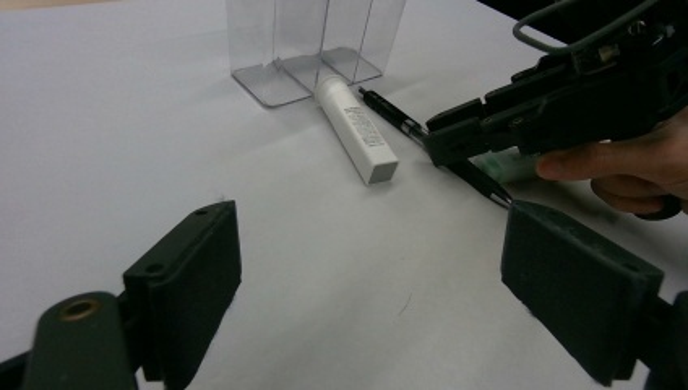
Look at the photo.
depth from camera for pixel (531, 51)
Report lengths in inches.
about 17.2 inches
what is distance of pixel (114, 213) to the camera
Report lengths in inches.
about 6.9 inches
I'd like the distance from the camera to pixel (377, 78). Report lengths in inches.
about 12.6 inches
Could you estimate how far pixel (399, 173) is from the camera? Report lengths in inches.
about 9.3 inches
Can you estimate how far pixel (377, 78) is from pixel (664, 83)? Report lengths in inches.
about 8.1 inches
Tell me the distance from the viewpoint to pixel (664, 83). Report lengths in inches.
about 6.2 inches
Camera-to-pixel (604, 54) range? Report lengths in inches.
about 6.9 inches
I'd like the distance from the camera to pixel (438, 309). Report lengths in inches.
about 6.8 inches
